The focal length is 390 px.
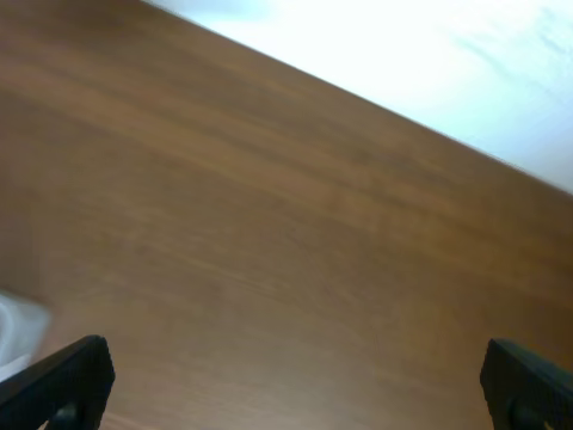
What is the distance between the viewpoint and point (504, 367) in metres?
0.084

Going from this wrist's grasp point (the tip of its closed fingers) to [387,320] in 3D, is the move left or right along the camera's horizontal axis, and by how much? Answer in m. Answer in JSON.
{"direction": "right", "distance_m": 0.106}

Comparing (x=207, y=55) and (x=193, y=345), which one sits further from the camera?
(x=207, y=55)

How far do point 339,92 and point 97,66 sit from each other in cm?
26.1

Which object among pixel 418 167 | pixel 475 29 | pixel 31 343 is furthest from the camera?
pixel 418 167

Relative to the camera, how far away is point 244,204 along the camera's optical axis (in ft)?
1.318

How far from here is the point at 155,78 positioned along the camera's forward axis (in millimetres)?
407

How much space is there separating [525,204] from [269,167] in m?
0.326

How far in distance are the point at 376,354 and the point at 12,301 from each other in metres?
0.347

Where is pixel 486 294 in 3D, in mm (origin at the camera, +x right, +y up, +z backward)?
(231, -92, -442)

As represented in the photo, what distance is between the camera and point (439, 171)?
0.459 metres

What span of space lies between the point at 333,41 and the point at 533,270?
14.05 inches

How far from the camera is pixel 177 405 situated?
0.353m

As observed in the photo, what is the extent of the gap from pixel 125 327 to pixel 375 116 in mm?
348

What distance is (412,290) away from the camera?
424 millimetres

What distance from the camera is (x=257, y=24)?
1.302ft

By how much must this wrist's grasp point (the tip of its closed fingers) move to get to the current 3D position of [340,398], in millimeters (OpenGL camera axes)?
(53, -148, -290)

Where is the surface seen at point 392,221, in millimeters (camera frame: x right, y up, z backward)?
(119, -7, -434)

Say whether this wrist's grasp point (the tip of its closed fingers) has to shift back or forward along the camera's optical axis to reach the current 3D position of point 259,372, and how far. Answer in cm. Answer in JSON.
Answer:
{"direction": "forward", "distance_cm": 27.9}

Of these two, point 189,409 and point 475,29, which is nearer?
point 475,29

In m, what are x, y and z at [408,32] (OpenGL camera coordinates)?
(0.109, 0.163, -0.342)

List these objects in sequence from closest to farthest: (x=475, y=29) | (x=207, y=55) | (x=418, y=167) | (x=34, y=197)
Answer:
(x=475, y=29) → (x=34, y=197) → (x=207, y=55) → (x=418, y=167)

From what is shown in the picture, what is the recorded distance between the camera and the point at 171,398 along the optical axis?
353mm

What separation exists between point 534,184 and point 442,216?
0.145m

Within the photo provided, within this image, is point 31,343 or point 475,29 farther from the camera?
point 31,343

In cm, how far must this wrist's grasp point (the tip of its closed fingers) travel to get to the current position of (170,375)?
30.5

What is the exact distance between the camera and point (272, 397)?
372 millimetres
